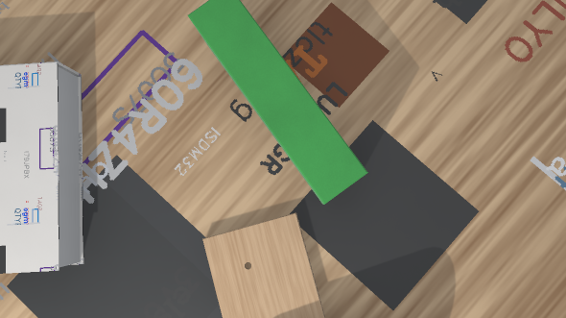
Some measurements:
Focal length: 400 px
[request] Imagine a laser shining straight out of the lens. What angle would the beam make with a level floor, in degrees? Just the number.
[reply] 82
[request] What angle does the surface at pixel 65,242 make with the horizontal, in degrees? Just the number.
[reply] 90
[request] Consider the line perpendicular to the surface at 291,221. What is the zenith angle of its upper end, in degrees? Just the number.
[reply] 1
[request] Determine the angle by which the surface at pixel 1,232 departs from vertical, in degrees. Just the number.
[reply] 90
